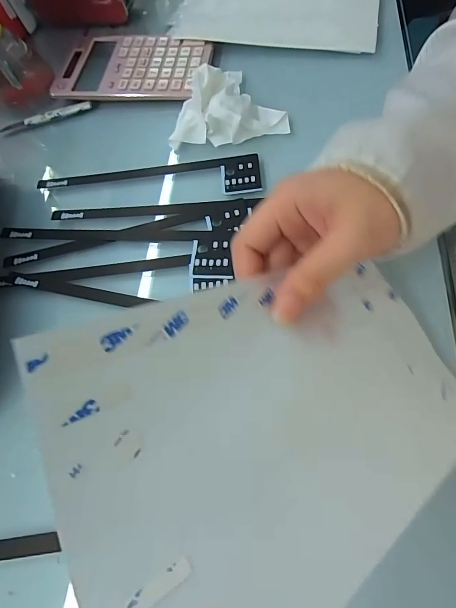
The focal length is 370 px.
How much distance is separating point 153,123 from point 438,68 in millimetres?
301

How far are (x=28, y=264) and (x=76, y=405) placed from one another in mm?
239

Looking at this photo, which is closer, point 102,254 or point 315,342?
point 315,342

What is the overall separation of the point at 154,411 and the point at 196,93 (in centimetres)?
31.3

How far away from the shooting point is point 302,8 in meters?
0.399

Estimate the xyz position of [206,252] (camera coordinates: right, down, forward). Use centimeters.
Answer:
(-1.8, -4.6, 31.2)

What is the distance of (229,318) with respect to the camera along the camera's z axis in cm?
19.0

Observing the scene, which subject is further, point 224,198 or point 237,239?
point 224,198

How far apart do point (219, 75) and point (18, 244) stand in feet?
0.813

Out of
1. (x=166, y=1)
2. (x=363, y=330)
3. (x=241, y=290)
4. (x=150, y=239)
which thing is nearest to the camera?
(x=241, y=290)

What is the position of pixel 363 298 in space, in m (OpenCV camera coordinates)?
(0.089, -0.005, 0.245)

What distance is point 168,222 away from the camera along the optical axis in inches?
12.99

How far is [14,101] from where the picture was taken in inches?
16.40

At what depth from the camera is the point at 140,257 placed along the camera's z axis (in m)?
0.322

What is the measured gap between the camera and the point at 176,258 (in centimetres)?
31.7

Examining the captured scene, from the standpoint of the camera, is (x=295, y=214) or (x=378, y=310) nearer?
(x=295, y=214)

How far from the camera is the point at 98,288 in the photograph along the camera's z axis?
31.7 centimetres

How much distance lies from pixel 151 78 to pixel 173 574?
427mm

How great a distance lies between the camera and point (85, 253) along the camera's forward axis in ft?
1.083

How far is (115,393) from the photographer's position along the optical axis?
0.495ft

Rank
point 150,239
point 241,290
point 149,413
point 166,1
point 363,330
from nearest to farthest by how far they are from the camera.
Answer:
point 149,413, point 241,290, point 363,330, point 150,239, point 166,1

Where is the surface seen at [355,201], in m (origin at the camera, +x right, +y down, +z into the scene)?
(0.068, -0.056, 0.191)
